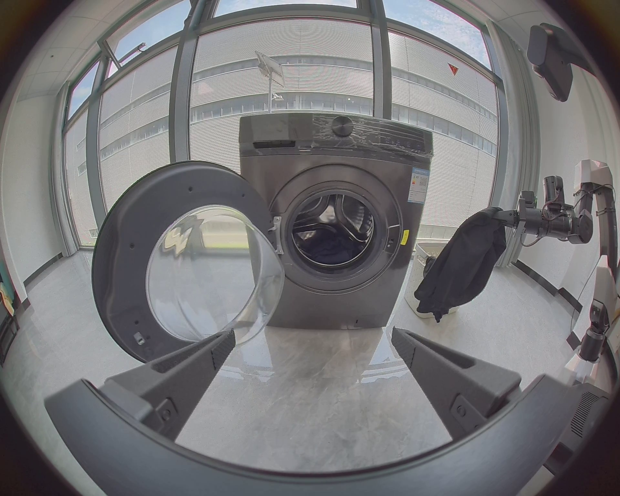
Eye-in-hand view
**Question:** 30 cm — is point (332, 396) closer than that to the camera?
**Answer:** no

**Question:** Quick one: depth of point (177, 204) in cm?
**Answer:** 22.0 cm

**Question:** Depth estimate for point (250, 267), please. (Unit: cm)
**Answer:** 37.4 cm

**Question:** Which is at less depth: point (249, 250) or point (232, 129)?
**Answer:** point (249, 250)

